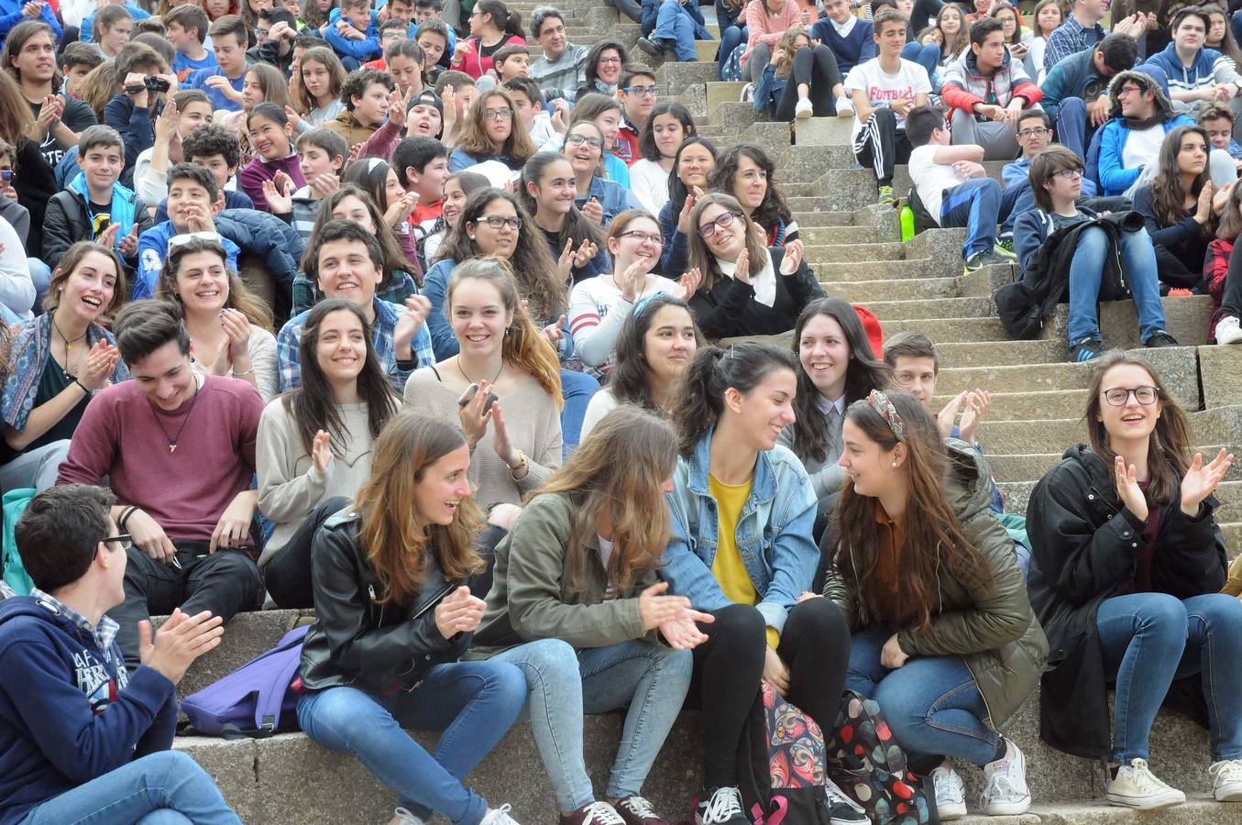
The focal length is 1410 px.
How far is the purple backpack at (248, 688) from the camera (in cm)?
362.9
